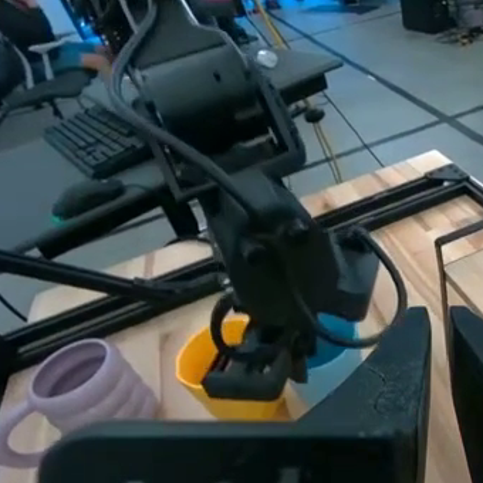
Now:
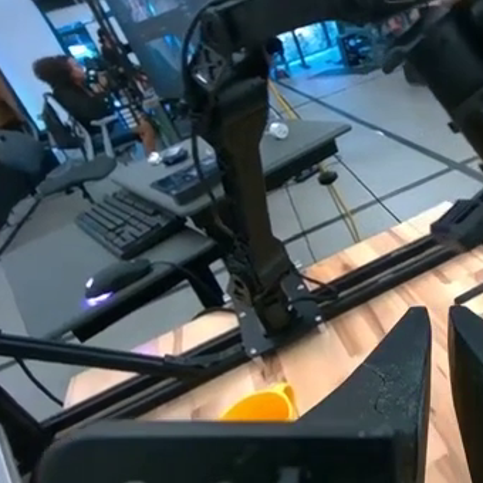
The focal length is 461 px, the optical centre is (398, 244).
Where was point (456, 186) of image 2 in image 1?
[444, 138]
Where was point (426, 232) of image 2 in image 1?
[411, 178]
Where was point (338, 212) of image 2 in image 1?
[322, 151]
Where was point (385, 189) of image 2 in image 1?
[373, 135]
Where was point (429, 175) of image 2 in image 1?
[419, 126]
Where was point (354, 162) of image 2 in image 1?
[343, 103]
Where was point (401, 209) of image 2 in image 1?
[386, 154]
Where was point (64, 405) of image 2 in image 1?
[28, 320]
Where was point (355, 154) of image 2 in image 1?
[345, 95]
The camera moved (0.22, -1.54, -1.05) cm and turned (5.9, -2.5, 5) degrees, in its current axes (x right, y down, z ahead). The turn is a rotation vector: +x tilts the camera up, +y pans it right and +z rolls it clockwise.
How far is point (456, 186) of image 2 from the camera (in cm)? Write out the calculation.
In image 1: (444, 138)
Lens distortion: small
Corrected for the turn = (444, 138) rotated by (-5.9, 2.5, -5) degrees = (456, 182)
Shift in y = 182 − 186 = -4 px, too small to triangulate
Depth by eye ≈ 294.6 cm
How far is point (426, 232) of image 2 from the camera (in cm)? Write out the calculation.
In image 1: (411, 178)
Lens distortion: small
Corrected for the turn = (411, 178) rotated by (-5.9, 2.5, -5) degrees = (427, 224)
Shift in y = 224 − 232 = -8 px, too small to triangulate
Depth by eye ≈ 88.7 cm
